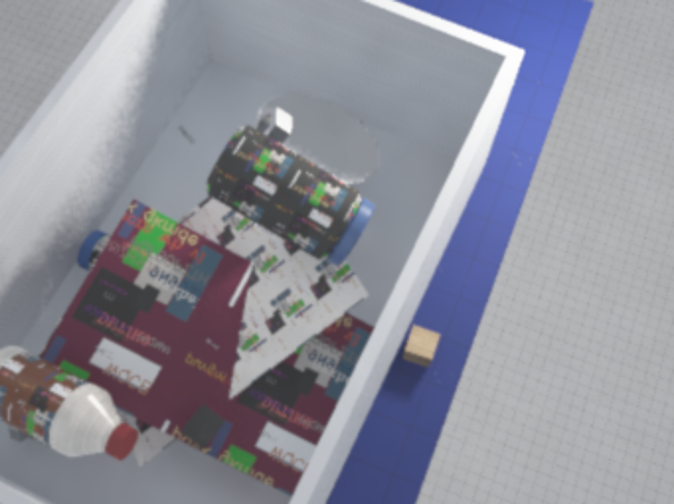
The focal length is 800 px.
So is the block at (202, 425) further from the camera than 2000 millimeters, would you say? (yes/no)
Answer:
no
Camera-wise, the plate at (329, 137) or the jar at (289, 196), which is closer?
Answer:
jar
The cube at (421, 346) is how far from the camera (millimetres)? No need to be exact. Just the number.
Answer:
884
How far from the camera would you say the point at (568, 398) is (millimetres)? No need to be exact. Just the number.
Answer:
1827
